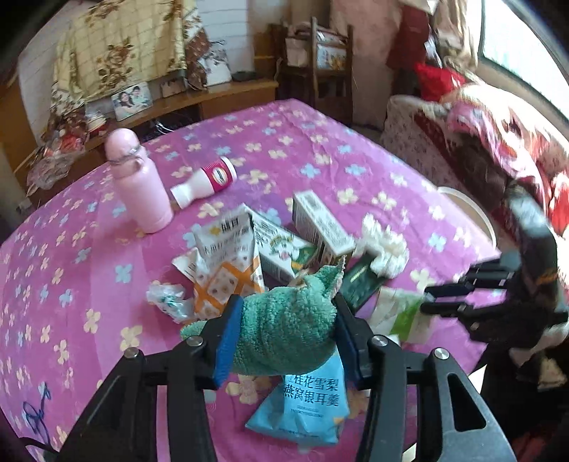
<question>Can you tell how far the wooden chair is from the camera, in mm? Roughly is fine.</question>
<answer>approximately 1056 mm</answer>
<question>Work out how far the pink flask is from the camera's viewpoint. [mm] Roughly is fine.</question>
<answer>approximately 235 mm</answer>
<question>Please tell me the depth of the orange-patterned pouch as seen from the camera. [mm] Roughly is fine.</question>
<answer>approximately 201 mm</answer>
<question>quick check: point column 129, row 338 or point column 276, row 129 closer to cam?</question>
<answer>point column 129, row 338</answer>
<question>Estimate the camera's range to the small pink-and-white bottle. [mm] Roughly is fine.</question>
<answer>approximately 319 mm</answer>
